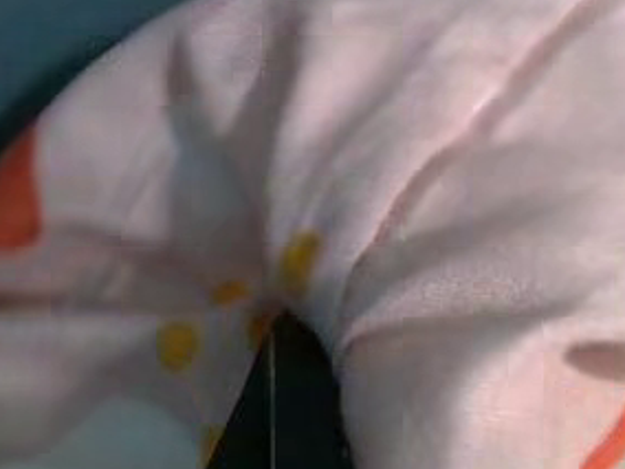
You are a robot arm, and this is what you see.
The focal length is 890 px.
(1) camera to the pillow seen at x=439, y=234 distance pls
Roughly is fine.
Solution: 9 cm
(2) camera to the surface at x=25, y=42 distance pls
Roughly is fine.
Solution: 14 cm
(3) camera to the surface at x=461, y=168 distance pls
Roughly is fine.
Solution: 10 cm
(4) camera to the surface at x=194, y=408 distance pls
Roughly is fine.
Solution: 11 cm
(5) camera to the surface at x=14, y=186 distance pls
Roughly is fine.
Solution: 11 cm
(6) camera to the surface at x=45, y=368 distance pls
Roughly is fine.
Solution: 11 cm
